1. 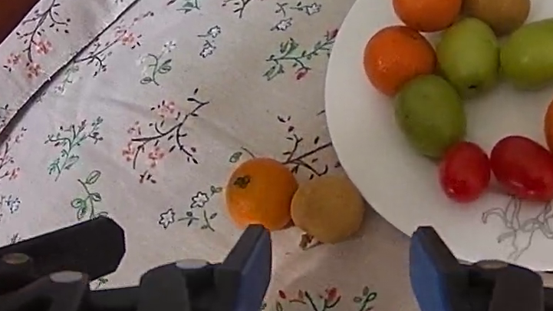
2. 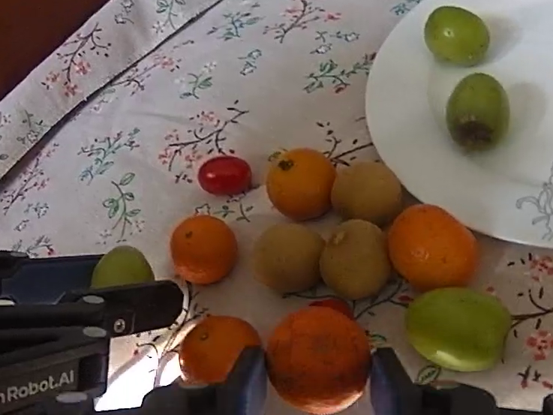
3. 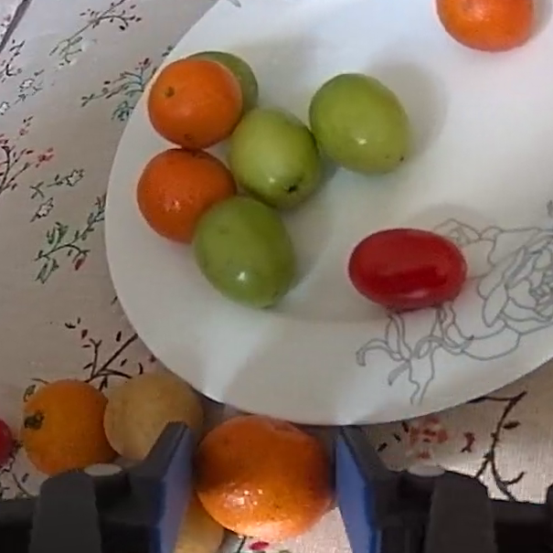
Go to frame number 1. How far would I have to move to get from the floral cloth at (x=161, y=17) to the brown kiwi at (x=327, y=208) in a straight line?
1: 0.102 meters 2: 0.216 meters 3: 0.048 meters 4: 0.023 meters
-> 2
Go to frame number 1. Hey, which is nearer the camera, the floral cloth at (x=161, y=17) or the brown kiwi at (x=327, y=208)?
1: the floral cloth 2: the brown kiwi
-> 2
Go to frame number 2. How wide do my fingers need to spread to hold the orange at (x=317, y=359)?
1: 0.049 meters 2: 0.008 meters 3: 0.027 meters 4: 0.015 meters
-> 3
